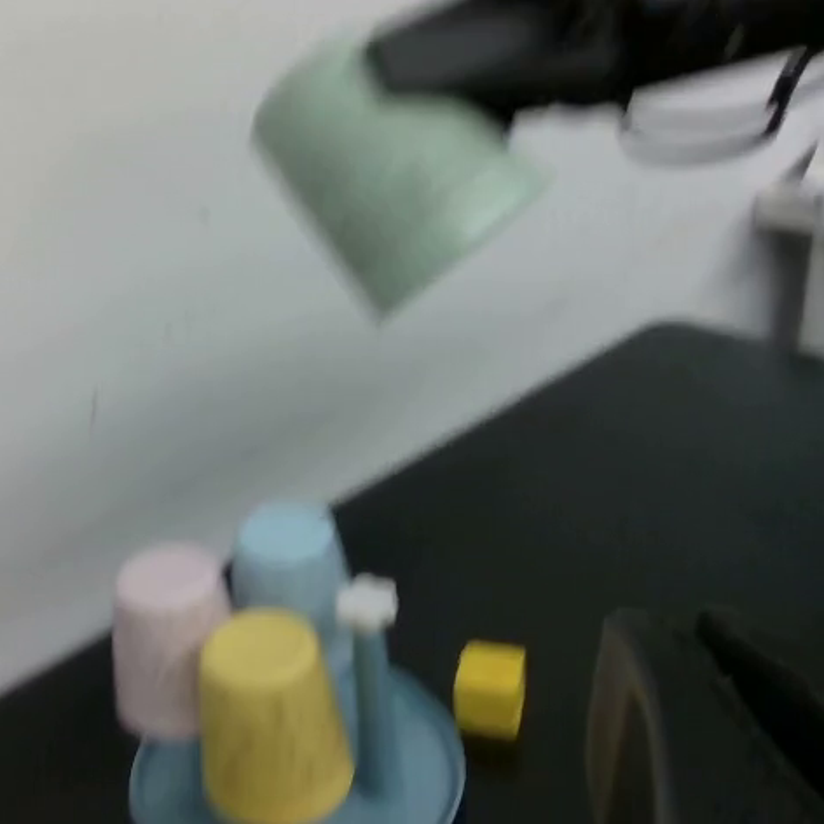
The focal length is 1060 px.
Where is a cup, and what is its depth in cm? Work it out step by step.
Location: (278, 767)
Edges: (202, 719), (339, 714)
Size in pixels = sqrt((339 - 202)**2 + (719 - 714)**2) = 137 px
Real size ~ 6.7 cm
Distance = focal length * real size / size in pixels = 1060 * 6.7 / 137 = 51.8 cm
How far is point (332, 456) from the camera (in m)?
0.87
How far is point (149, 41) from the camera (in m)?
0.64
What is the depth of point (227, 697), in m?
0.50
